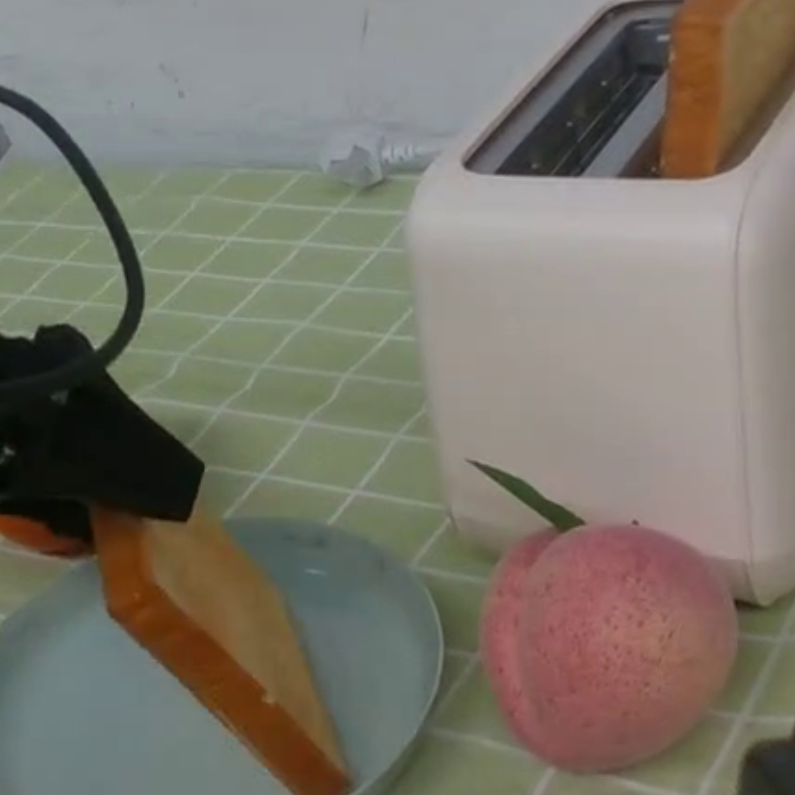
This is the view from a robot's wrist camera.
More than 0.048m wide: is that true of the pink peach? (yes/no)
yes
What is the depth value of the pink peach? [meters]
0.513
